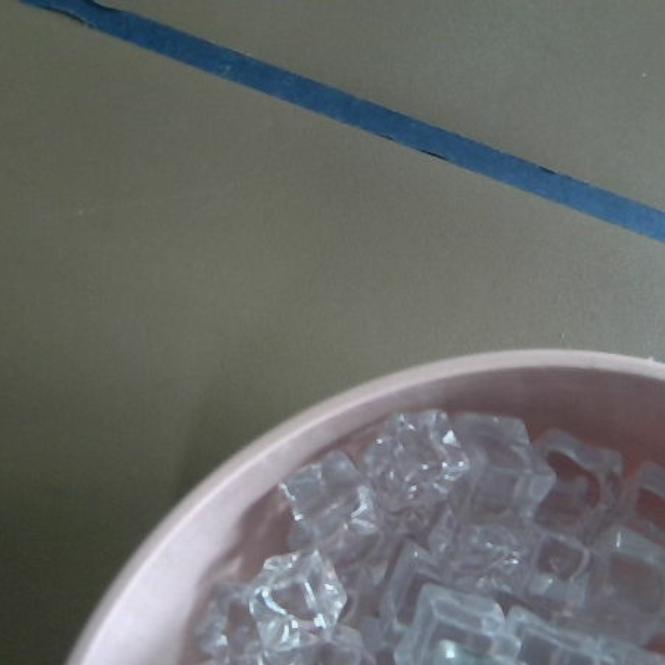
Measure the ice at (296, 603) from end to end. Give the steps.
Physical span ~ 2.3 cm
Opposite edges: (256, 618), (342, 588)
Span in pixels = sqrt((342 - 256)**2 + (618 - 588)**2) = 91 px
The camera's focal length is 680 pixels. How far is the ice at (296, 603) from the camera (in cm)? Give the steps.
Depth = focal length * physical span / span in pixels = 680 * 2.3 / 91 = 17.2 cm
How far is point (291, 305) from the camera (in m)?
0.231
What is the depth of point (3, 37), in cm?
23.1
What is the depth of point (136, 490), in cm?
22.5
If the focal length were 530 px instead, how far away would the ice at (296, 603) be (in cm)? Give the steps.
Depth = focal length * physical span / span in pixels = 530 * 2.3 / 91 = 13.4 cm
